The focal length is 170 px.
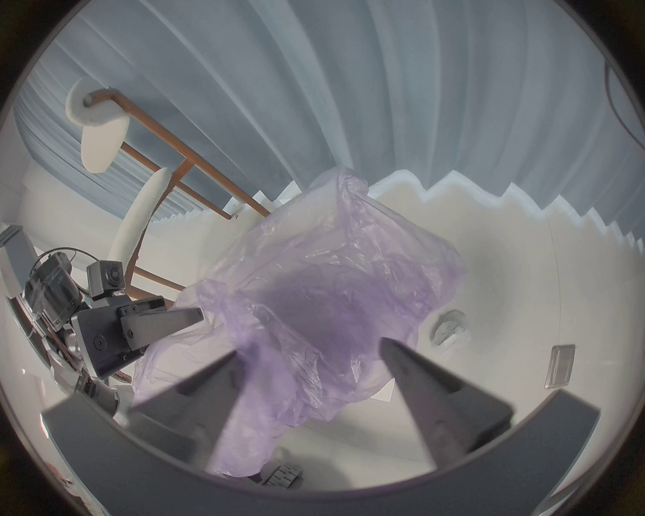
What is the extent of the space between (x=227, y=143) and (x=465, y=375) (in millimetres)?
910

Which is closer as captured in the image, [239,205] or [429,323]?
[429,323]

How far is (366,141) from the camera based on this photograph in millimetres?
382

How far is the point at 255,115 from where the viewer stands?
0.340 meters

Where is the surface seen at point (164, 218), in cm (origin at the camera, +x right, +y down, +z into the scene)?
(-161.4, -41.3, 138.8)

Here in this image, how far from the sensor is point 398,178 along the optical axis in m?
0.511

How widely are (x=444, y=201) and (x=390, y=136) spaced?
9.56 inches

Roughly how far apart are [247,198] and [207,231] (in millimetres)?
529

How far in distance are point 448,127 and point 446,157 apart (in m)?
0.104

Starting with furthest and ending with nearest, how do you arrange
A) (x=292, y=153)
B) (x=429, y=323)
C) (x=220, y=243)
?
(x=220, y=243), (x=292, y=153), (x=429, y=323)

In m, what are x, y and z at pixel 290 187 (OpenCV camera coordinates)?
(-0.128, -0.290, 0.677)

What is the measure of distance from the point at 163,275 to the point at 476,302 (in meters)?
1.695

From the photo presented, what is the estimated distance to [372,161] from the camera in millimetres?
438

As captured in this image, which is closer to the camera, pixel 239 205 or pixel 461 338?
pixel 461 338

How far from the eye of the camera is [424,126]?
0.290 metres

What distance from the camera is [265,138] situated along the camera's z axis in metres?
0.403

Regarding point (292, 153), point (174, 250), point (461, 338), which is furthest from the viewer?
point (174, 250)

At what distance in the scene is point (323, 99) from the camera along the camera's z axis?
28.0 cm

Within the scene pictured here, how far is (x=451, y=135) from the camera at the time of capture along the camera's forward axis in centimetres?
28.6

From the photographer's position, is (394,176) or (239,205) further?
(239,205)

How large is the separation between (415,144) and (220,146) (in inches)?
22.14

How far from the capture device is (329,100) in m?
0.275

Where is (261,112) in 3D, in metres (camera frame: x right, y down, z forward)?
(-0.147, -0.362, 0.339)
